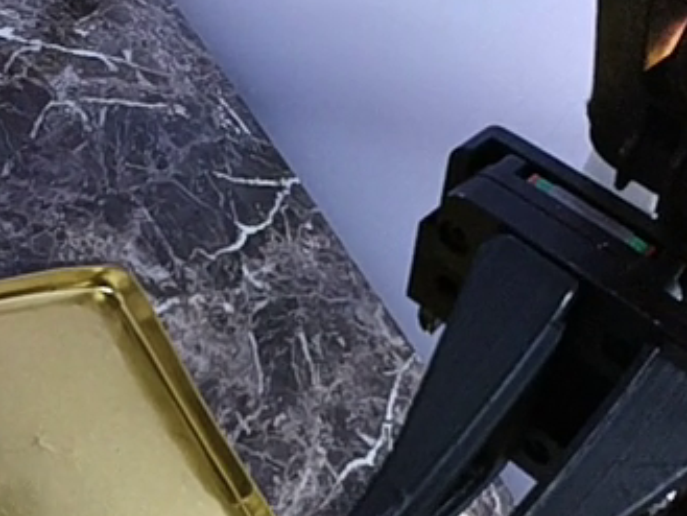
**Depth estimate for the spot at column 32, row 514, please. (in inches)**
9.4 in.

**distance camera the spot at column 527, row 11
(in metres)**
It's roughly 0.580 m from the lens.

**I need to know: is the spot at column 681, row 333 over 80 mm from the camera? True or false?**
true

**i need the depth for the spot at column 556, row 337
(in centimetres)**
Somewhere near 12.0 cm.

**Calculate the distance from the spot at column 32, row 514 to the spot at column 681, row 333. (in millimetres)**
Roughly 229 mm.

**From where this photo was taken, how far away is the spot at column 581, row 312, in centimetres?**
Maybe 12.6 cm.

